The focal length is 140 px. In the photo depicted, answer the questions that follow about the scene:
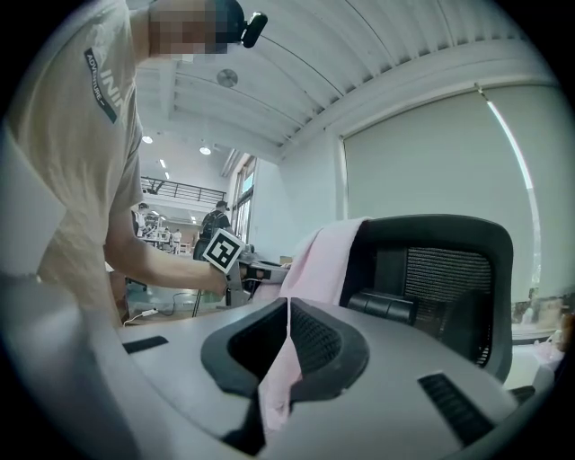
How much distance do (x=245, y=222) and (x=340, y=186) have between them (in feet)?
12.25

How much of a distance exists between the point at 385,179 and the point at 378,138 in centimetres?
50.7

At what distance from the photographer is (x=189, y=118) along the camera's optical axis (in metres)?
1.37

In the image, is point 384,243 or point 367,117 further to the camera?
point 367,117

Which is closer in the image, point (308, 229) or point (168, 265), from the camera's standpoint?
point (168, 265)

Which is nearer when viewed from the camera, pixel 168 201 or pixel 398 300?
pixel 398 300

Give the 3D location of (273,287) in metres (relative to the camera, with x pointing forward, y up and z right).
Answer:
(0.275, -0.125, -0.034)

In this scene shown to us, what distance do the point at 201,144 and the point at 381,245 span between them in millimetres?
7284

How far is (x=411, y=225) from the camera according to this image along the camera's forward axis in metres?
0.11

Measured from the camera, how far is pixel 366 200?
1.29 metres

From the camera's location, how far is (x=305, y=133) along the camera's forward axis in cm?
174.7

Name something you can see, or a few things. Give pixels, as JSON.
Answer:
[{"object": "pink garment", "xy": [319, 260]}, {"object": "chair", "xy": [440, 269]}]

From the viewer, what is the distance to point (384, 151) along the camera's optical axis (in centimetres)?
112.5

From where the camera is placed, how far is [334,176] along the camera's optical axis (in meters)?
1.38

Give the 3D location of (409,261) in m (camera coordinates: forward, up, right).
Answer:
(0.111, -0.033, 0.123)

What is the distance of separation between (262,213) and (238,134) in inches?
60.37

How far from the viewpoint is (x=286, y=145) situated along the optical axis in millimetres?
2141

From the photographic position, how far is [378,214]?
1168mm
